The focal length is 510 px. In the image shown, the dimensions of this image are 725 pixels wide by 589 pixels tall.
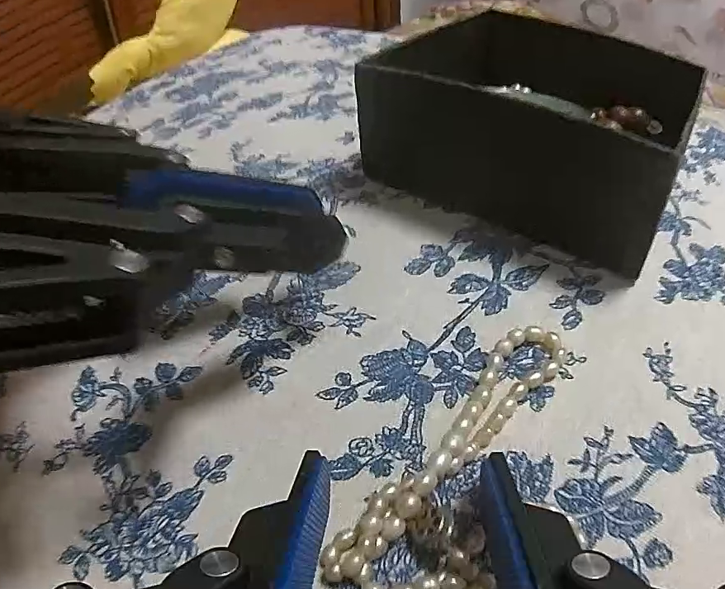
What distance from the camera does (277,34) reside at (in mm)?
433

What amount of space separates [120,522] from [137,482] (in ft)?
0.044

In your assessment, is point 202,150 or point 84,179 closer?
point 84,179

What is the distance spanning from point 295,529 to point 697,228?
0.211m

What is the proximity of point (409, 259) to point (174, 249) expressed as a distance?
0.104 metres

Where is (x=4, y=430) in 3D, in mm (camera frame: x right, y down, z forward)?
(-135, 46, 150)

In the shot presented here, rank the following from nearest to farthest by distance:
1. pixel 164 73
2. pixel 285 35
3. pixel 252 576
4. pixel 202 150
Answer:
pixel 252 576
pixel 202 150
pixel 164 73
pixel 285 35

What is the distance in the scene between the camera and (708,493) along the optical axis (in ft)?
0.370

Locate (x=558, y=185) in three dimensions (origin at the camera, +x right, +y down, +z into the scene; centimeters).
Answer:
(6.9, -4.0, 16.9)

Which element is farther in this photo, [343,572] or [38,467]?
[38,467]

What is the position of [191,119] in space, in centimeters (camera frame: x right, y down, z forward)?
(-11.2, -11.6, 30.7)

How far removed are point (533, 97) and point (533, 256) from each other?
112 millimetres

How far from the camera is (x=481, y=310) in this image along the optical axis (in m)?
0.170

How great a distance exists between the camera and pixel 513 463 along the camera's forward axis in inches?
5.08

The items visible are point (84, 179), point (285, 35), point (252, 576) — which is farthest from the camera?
point (285, 35)

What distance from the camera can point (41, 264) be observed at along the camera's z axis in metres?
0.080

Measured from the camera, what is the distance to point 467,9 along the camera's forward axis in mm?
1213

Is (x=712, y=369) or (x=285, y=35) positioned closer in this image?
(x=712, y=369)

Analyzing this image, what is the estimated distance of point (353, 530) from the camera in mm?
118

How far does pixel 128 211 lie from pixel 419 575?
10.8 cm

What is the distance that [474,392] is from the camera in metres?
0.143

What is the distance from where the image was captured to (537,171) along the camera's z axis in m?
0.171
